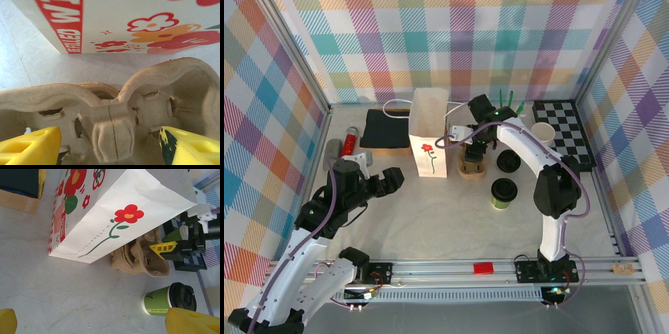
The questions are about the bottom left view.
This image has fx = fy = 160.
Question: How far is the tall white flowered paper bag near (115, 212) from where the fingertips are?
Answer: 16.2 cm.

